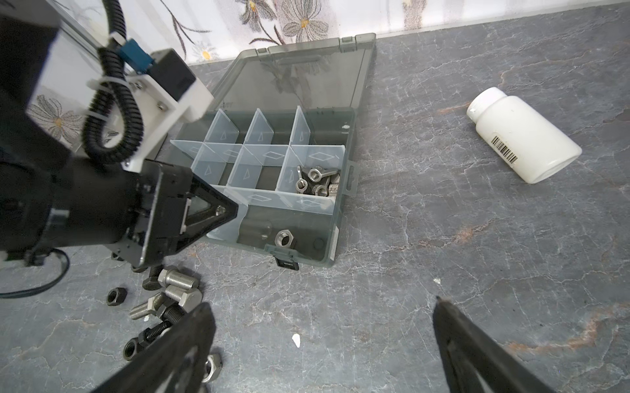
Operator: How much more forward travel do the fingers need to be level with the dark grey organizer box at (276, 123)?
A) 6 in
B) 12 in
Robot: B) 12 in
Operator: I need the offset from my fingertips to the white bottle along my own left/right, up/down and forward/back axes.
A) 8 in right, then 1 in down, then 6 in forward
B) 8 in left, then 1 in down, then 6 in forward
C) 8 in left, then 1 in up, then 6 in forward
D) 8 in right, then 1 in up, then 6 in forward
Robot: D) 8 in right, then 1 in up, then 6 in forward
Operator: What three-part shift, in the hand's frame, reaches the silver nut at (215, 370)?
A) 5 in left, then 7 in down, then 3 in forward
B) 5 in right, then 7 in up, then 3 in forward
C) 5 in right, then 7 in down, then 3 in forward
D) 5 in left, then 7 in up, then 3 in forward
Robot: A) 5 in left, then 7 in down, then 3 in forward
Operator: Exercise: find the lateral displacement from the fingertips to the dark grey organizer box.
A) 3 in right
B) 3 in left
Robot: B) 3 in left
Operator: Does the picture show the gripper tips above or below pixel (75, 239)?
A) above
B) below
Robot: B) below
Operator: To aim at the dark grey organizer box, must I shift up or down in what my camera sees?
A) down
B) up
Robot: B) up
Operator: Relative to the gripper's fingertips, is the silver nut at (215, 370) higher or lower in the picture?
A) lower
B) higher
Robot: A) lower
